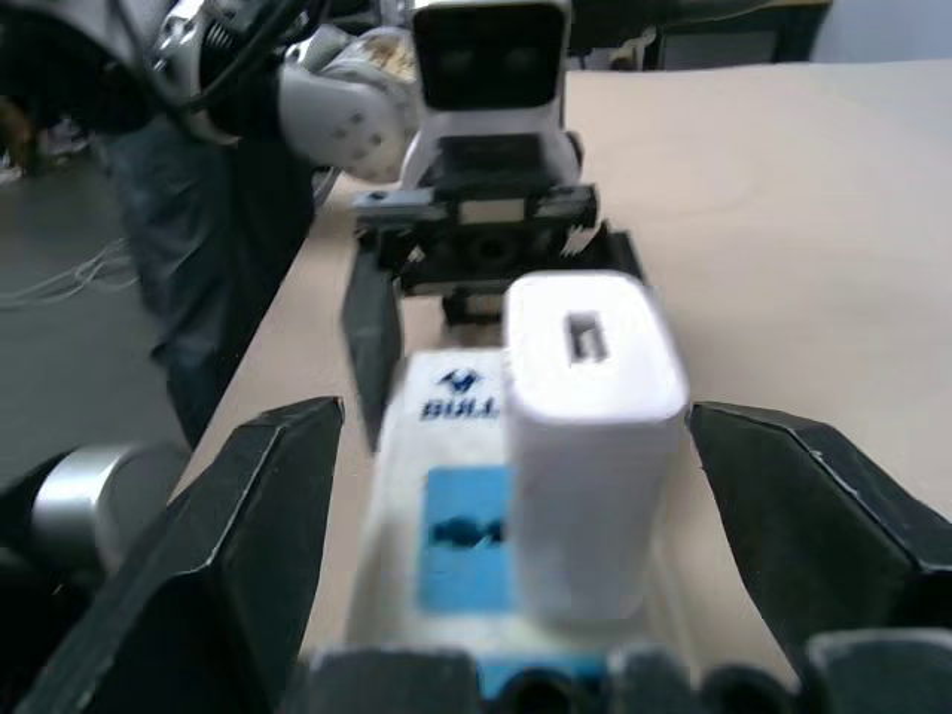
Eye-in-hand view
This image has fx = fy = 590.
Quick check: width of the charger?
Something like 2.4 cm.
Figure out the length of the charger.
I make the charger about 5.9 cm.
